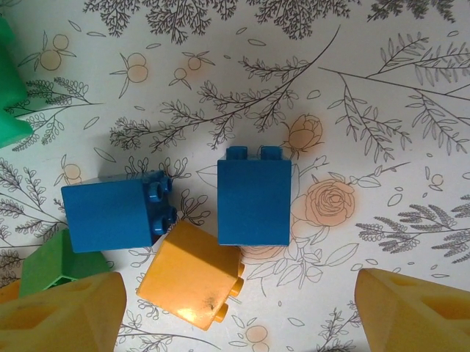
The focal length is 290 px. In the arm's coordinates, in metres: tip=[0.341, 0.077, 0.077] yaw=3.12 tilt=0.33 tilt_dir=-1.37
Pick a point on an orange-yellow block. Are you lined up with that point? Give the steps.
Orange-yellow block: at (194, 282)
Spot straight below the gripper: (245, 247)
Offset right in the picture ~ -0.024 m
Offset up in the picture ~ -0.018 m
Picture right, in the arm's axes = (cos(yaw), sin(yaw)) = (cos(3.12), sin(3.12)) = (-1.000, 0.022)
Picture up, in the arm's axes = (-sin(yaw), cos(yaw)) = (-0.022, -1.000)
Move = offset right * picture right + offset up * picture up = -0.024 * (-1.000, 0.022) + (-0.018) * (-0.022, -1.000) = (0.024, 0.017) m
Goal = tip + move = (0.341, 0.077) + (0.024, 0.017) = (0.365, 0.094) m
Length of the move = sqrt(0.024**2 + 0.017**2) = 0.029 m
Lined up (within 0.02 m)? 0.029 >= 0.02, so no
